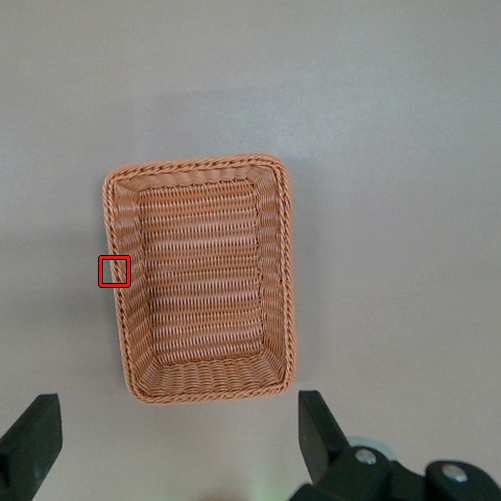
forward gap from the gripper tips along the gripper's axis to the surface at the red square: 38 cm
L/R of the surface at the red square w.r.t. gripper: left
